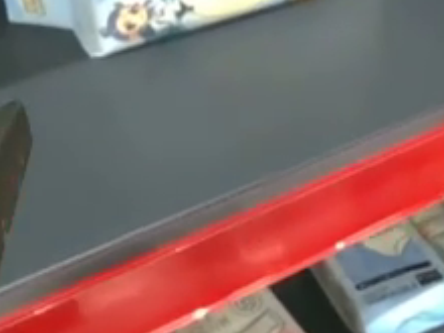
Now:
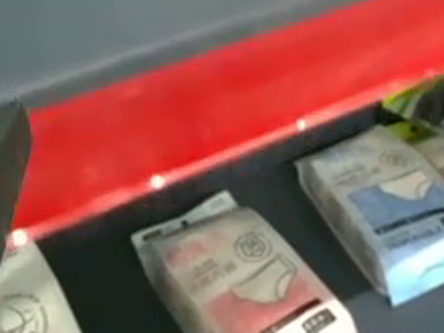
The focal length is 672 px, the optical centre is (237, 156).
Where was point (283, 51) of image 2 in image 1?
[272, 215]
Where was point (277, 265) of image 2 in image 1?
[266, 319]
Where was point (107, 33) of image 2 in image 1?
[130, 205]
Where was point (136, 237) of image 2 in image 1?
hidden
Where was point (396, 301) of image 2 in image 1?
out of view
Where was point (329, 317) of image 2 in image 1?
out of view
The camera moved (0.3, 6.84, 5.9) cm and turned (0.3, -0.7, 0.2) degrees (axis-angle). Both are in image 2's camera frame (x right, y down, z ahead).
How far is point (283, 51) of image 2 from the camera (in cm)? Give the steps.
In image 1: (272, 215)
Lens distortion: small
Corrected for the turn = (272, 215) rotated by (-0.3, 0.7, -0.2) degrees = (280, 218)
Shift in y = 218 − 51 = 167 px
Pixels from centre = 218 − 156 = 62 px
Depth = (focal length × move down − pixels from centre × move ahead) / shift = (672 × 6.84 − 62 × 5.9) / 167 = (4596.48 − 365.8) / 167 = 4230.68 / 167 = 25.3 cm
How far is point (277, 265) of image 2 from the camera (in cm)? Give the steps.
In image 1: (266, 319)
Lens distortion: small
Corrected for the turn = (266, 319) rotated by (-0.3, 0.7, -0.2) degrees = (275, 323)
Shift in y = 323 − 265 = 58 px
Pixels from centre = 323 − 156 = 167 px
Depth = (focal length × move down − pixels from centre × move ahead) / shift = (672 × 6.84 − 167 × 5.9) / 58 = (4596.48 − 985.3) / 58 = 3611.18 / 58 = 62.3 cm
